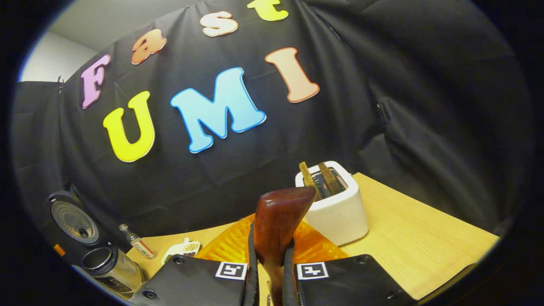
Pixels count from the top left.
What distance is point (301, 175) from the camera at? ~45.4 centimeters
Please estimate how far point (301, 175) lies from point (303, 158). ~26.0 centimeters
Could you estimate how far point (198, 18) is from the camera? ~58.9 centimeters
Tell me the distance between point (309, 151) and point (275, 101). ~26.7 centimeters
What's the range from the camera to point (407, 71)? ~44.3 centimeters
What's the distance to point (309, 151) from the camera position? ~70.7 centimeters
